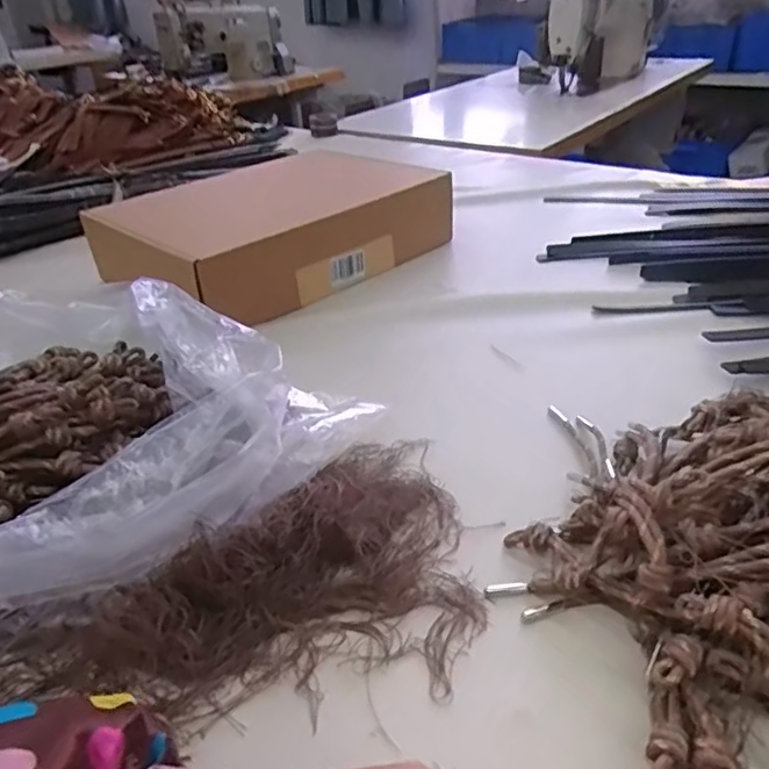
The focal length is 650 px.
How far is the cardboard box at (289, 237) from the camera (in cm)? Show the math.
Edge pixels: (99, 276), (452, 179)
Real span ≈ 44.1 cm
Span in the image = √((452 - 99)² + (276 - 179)²) = 366 px
Distance from the camera = focal length × real span / span in the image = 650 × 44.1 / 366 = 78.3 cm
